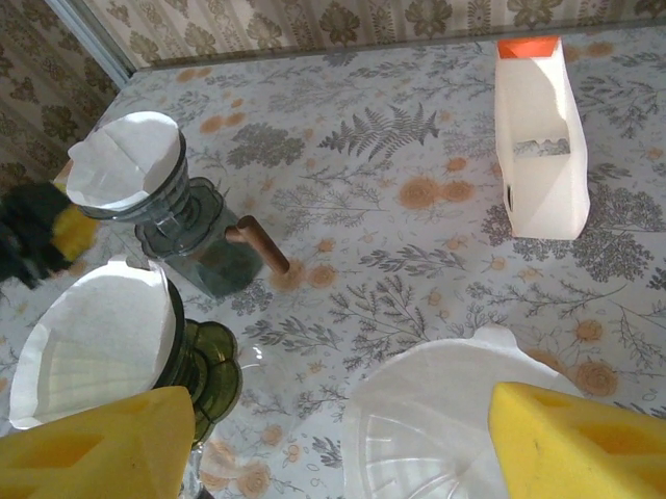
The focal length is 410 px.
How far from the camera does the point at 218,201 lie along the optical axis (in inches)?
15.72

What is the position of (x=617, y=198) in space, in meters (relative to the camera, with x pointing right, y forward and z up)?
(0.271, 0.387, 0.049)

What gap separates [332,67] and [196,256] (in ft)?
1.29

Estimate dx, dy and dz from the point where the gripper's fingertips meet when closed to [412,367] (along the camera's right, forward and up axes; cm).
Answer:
(3.6, 10.2, -2.1)

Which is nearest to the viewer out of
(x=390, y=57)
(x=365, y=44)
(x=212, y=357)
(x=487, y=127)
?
(x=212, y=357)

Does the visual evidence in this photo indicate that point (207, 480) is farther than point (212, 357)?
Yes

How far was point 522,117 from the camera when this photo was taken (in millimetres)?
414

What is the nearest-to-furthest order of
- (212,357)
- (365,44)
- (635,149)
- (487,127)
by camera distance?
(212,357)
(635,149)
(487,127)
(365,44)

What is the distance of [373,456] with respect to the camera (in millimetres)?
193

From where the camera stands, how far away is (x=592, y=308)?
1.124 ft

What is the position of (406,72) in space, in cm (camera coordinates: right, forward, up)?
(9.9, 57.2, 25.0)

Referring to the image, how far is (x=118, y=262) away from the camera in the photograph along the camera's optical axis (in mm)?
240

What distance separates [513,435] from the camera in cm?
8.3

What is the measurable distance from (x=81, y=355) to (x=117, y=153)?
185mm

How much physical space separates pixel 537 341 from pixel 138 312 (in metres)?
0.31

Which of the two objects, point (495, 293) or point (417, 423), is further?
point (495, 293)

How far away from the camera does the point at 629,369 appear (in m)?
0.31

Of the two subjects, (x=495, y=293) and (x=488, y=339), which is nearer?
(x=488, y=339)

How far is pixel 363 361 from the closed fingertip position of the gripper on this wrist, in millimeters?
292

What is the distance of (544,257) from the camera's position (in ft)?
1.24

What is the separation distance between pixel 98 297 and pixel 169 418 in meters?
0.21

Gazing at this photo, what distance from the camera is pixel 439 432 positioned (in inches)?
8.62

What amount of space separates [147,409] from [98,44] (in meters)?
0.93

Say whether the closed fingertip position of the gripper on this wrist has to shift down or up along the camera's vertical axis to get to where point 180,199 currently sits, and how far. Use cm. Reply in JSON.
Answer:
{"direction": "up", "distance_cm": 7.9}

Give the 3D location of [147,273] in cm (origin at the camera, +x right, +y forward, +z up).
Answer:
(-10.8, 23.2, -1.4)

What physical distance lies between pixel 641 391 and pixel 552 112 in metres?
0.27

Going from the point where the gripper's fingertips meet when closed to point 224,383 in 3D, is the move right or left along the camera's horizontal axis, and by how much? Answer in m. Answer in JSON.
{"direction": "left", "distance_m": 0.078}
